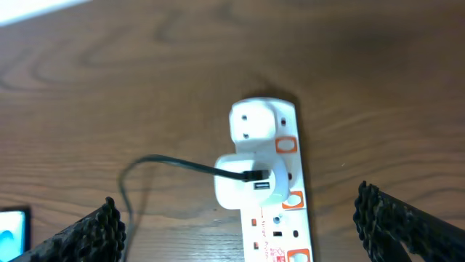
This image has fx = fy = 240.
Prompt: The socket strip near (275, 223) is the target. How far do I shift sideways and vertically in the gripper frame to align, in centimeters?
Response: 4 cm right / 10 cm down

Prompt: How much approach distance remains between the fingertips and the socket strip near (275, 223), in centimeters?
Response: Roughly 10 cm

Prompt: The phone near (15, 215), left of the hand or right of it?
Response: Left

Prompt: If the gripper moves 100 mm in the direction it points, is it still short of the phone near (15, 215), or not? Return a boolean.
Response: True

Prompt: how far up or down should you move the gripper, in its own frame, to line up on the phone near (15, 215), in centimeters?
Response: 19 cm down

